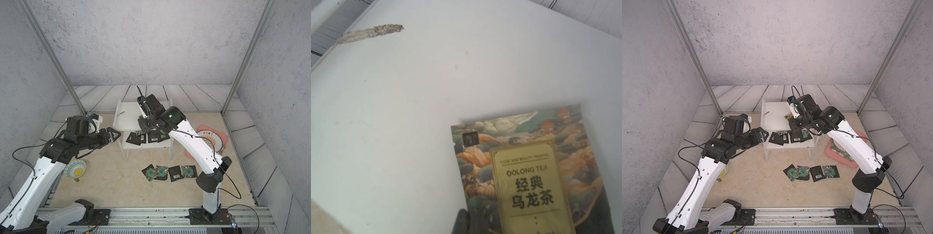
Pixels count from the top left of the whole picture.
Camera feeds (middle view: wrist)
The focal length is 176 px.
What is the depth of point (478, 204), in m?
0.098
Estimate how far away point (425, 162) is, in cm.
11.0
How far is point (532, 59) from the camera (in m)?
0.132
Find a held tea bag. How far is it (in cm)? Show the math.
Location: (527, 177)
Edges: (468, 208), (601, 177)
Size in the image = √((601 - 468)² + (208 - 177)²) = 137 px
True size ≈ 7.9 cm
Distance = focal length × true size / size in the image = 176 × 7.9 / 137 = 10.1 cm
